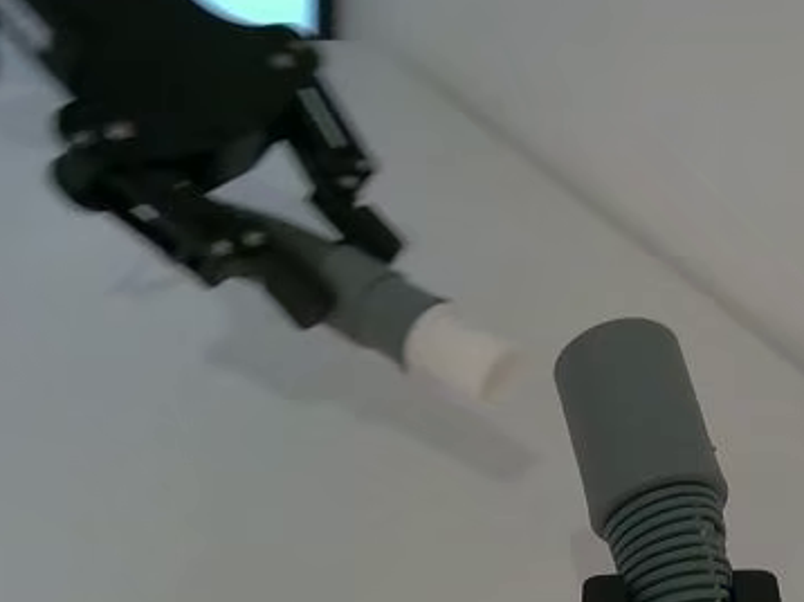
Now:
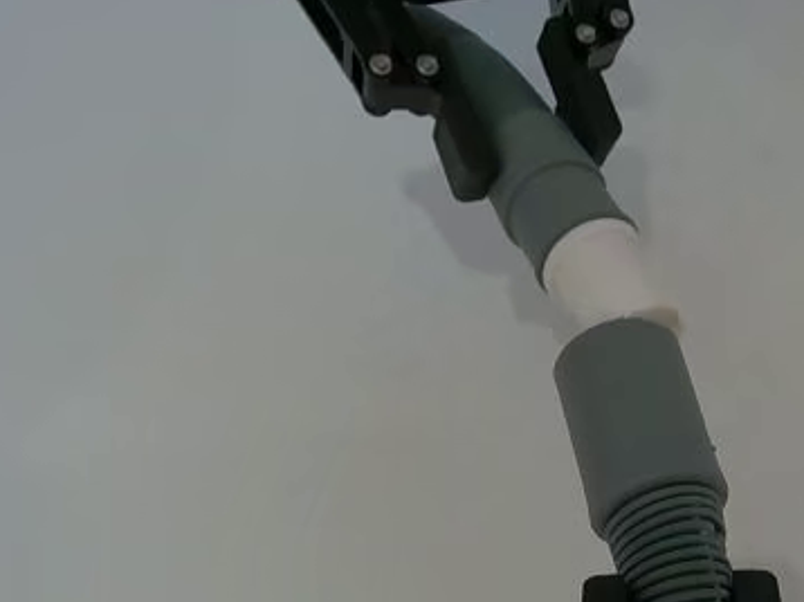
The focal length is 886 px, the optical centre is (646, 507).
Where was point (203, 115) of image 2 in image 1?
out of view
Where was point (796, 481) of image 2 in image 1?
out of view
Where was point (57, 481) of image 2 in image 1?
out of view
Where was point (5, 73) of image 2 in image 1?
out of view
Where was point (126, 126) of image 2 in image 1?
out of view
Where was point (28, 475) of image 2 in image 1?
out of view
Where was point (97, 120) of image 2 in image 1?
out of view
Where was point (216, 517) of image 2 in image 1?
out of view
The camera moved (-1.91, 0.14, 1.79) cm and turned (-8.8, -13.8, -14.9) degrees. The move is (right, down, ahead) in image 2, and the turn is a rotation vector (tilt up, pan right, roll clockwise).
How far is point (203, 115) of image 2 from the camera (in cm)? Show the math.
Match in image 1: out of view, so can't triangulate
Depth by eye ≈ 32.3 cm
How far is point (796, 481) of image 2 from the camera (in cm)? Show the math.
Match in image 1: out of view, so can't triangulate
Depth by eye ≈ 26.5 cm
